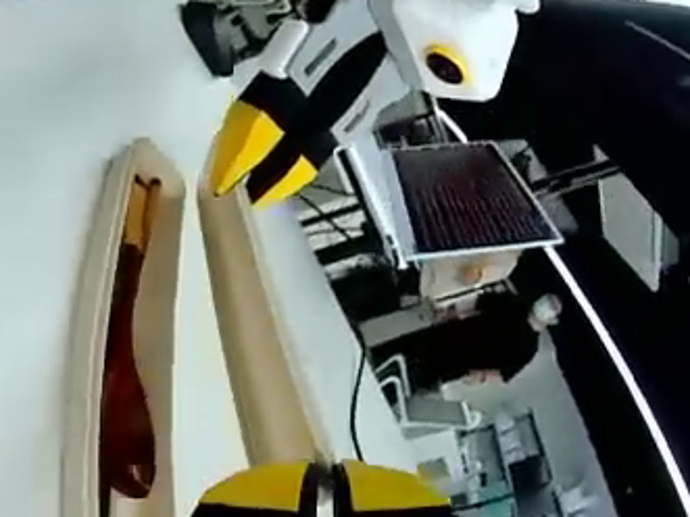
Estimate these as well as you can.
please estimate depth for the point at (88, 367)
That's 0.160 m.
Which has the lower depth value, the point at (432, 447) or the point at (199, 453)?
The point at (199, 453) is closer to the camera.
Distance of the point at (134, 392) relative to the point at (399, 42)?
The distance is about 0.221 m.
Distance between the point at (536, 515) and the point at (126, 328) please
Roughly 3.928 m in a straight line.
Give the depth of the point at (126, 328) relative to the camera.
0.195 m or so.
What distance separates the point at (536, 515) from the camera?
I'd estimate 2.998 m.
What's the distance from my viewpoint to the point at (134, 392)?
Approximately 0.175 m.
